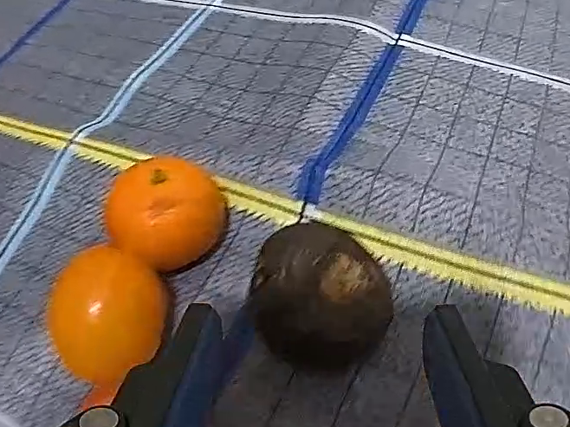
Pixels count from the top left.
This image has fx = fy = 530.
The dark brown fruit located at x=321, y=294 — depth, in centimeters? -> 12.9 centimeters.
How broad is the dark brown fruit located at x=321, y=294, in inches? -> 1.4 inches.
